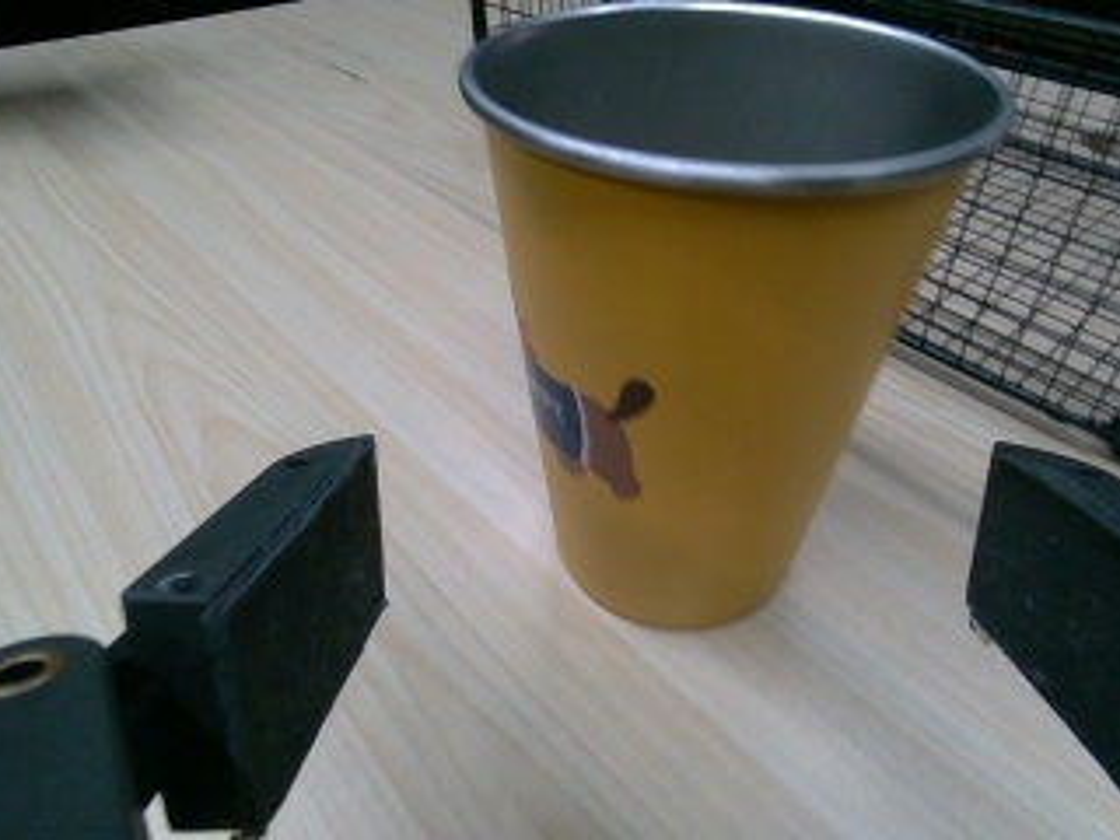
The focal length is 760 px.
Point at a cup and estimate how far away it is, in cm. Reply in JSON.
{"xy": [740, 145], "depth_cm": 16.4}
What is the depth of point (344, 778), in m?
0.15
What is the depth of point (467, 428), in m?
0.22
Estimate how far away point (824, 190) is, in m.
0.09
